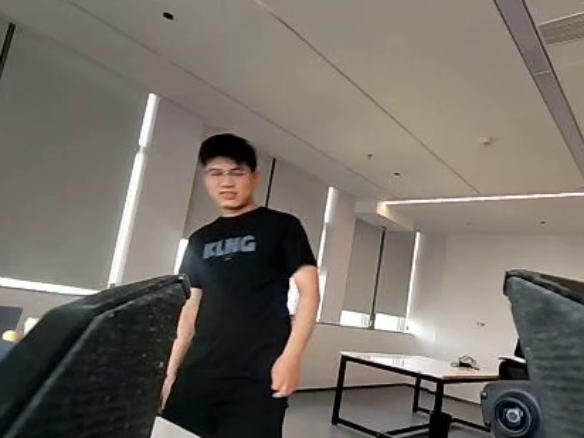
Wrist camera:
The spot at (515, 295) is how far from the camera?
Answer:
8.9 cm
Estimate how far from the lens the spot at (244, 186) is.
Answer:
138.8 cm
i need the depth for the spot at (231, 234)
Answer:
136.5 cm
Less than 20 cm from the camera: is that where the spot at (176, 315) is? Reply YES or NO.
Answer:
YES
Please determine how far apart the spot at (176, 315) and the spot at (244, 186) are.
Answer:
130.3 cm
